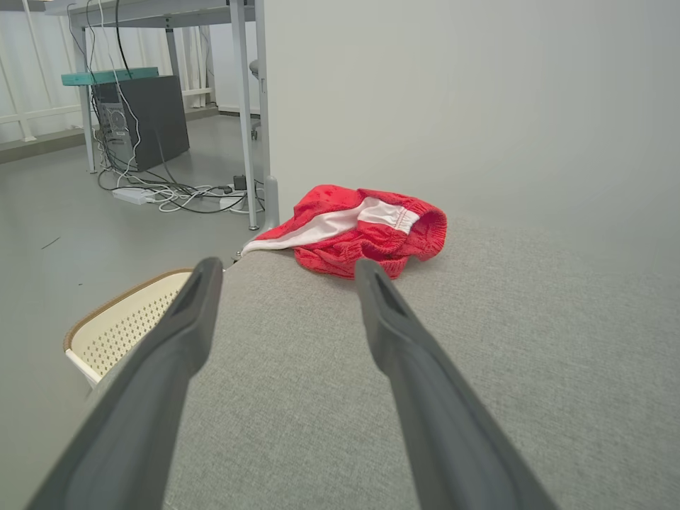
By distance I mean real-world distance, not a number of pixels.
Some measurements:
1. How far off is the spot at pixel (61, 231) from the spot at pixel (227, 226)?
0.67 metres
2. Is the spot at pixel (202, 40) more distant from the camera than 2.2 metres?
yes
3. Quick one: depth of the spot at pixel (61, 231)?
1.24 metres
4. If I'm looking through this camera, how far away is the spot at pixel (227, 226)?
1.26 metres
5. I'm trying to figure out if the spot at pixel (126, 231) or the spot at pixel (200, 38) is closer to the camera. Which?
the spot at pixel (126, 231)
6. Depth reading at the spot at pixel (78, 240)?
1.19 metres
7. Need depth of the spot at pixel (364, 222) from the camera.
0.36 metres
